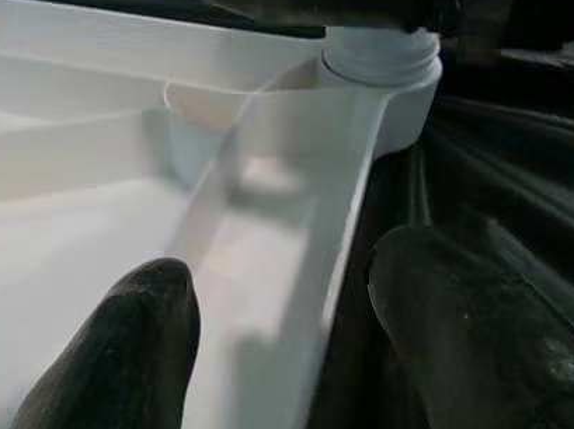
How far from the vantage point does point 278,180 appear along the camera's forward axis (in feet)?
0.619

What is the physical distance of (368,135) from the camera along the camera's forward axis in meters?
0.191

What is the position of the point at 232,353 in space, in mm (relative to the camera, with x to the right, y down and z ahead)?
(-13, 34, 138)

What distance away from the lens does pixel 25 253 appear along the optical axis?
0.542 ft

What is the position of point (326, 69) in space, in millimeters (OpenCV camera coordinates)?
(13, -51, 200)

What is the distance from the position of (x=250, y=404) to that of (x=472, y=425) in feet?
0.218

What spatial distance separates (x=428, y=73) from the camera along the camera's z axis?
20.2 centimetres

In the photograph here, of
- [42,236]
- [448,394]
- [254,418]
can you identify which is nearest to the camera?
[448,394]

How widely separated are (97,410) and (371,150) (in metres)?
0.143

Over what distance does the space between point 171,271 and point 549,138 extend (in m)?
0.180

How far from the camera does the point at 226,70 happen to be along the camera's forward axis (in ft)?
0.695

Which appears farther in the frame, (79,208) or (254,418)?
(79,208)

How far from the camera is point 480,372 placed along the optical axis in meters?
0.068

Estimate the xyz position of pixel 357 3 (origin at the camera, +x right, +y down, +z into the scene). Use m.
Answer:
(0.013, -0.040, 0.109)

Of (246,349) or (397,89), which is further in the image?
(397,89)

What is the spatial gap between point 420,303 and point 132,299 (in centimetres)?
4.1

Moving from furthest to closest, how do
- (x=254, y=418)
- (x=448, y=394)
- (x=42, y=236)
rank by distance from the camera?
1. (x=42, y=236)
2. (x=254, y=418)
3. (x=448, y=394)

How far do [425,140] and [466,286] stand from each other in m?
0.146

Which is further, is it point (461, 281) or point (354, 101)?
point (354, 101)

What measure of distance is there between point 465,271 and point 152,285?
0.144 feet

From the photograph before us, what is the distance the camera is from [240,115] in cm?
18.9

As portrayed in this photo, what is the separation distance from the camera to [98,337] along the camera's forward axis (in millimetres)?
69

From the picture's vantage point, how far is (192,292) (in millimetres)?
94
